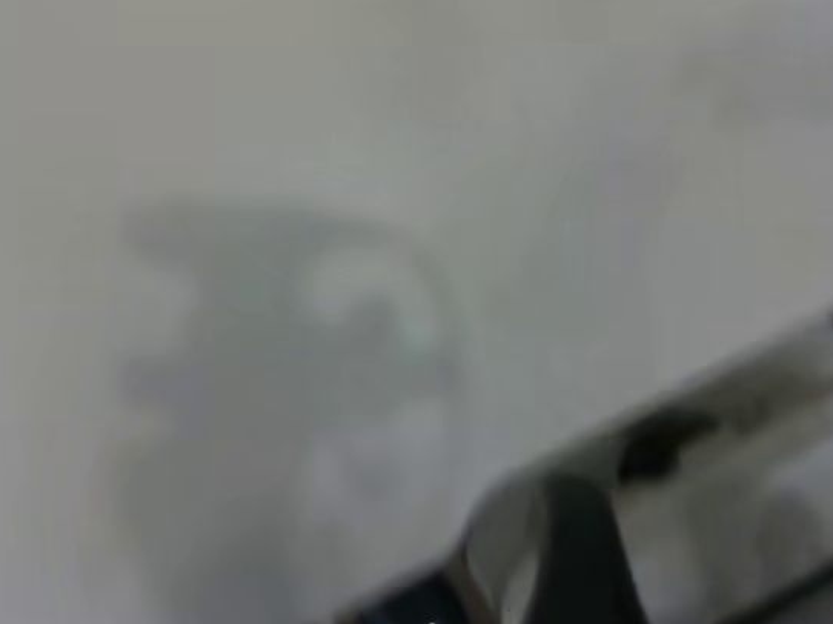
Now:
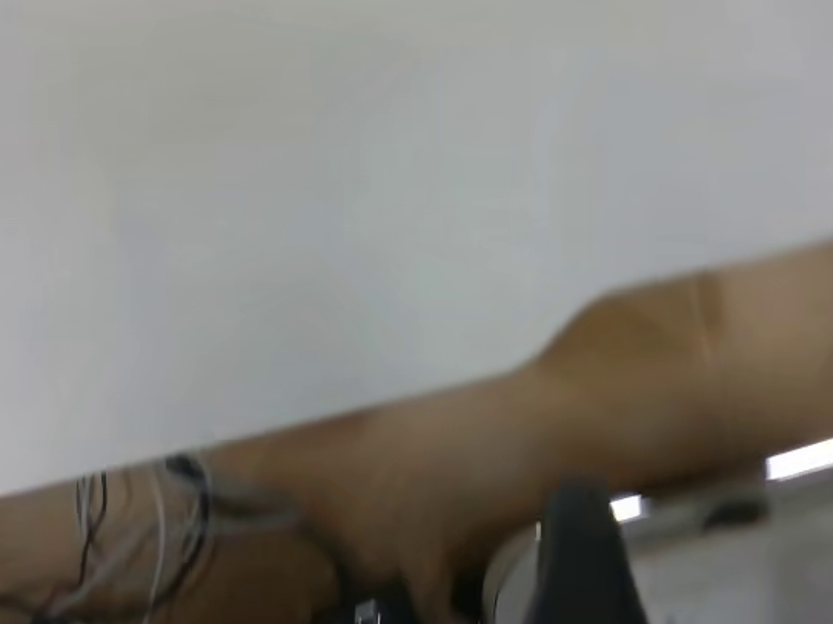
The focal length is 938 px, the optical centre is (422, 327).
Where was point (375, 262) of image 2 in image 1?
[299, 526]
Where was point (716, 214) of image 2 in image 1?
[572, 398]
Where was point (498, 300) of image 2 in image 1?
[410, 524]
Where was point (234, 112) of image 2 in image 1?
[140, 442]
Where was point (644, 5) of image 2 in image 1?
[469, 238]
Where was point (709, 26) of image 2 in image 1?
[529, 241]
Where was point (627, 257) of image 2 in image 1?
[507, 456]
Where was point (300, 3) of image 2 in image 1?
[168, 329]
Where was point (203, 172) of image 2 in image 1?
[130, 501]
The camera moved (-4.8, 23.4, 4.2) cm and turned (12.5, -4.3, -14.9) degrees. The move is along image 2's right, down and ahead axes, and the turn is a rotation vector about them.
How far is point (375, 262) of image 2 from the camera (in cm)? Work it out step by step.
Same point in image 1: (299, 526)
Lens distortion: small
With the camera's turn undone = (299, 526) rotated by (-12.5, 4.3, 14.9) degrees = (286, 716)
Shift in y = 716 - 262 = 454 px
Pixels from centre = 716 - 327 = 389 px
Depth = (focal length * move down - pixels from centre * move ahead) / shift = (938 * 23.4 - 389 * 4.2) / 454 = (21949.2 - 1633.8) / 454 = 20315.4 / 454 = 44.7 cm
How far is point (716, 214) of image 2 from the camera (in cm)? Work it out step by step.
Same point in image 1: (572, 398)
Lens distortion: small
With the camera's turn undone = (572, 398) rotated by (-12.5, 4.3, 14.9) degrees = (601, 660)
Shift in y = 660 - 214 = 446 px
Pixels from centre = 660 - 327 = 333 px
Depth = (focal length * move down - pixels from centre * move ahead) / shift = (938 * 23.4 - 333 * 4.2) / 446 = (21949.2 - 1398.6) / 446 = 20550.6 / 446 = 46.1 cm
